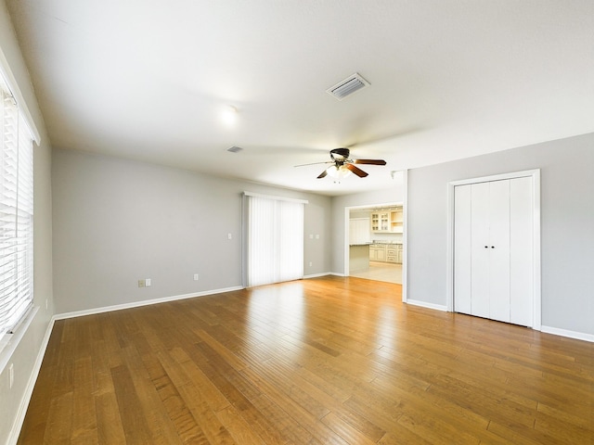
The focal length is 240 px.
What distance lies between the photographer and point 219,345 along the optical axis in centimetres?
273

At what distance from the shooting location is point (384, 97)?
217 centimetres

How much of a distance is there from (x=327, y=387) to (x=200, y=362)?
127 centimetres

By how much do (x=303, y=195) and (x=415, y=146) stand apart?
12.6 ft

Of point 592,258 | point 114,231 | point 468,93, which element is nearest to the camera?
point 468,93

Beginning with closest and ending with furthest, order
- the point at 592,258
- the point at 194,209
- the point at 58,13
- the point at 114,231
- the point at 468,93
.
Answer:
the point at 58,13 < the point at 468,93 < the point at 592,258 < the point at 114,231 < the point at 194,209

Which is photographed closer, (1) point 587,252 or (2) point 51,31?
(2) point 51,31

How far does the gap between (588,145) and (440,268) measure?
2.37 metres

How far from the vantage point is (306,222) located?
23.0 feet

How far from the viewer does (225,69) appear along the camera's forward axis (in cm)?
181

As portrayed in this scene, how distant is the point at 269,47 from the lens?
5.27 ft

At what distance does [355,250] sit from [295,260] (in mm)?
2518

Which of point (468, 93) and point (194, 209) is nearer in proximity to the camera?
point (468, 93)

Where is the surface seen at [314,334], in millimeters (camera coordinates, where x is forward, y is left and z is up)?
(3051, -218, -1417)

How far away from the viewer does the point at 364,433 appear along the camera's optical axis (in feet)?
5.01

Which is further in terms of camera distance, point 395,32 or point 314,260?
point 314,260

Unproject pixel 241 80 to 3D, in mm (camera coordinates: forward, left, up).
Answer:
(1941, 445, 1149)

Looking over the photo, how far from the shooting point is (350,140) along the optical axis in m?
3.15

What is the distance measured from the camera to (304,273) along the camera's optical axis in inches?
274

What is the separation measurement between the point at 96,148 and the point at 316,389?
4291 mm

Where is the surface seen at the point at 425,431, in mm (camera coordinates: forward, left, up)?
(1543, -824, -1342)

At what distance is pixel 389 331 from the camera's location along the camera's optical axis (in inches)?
124

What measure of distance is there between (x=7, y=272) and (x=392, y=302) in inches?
188
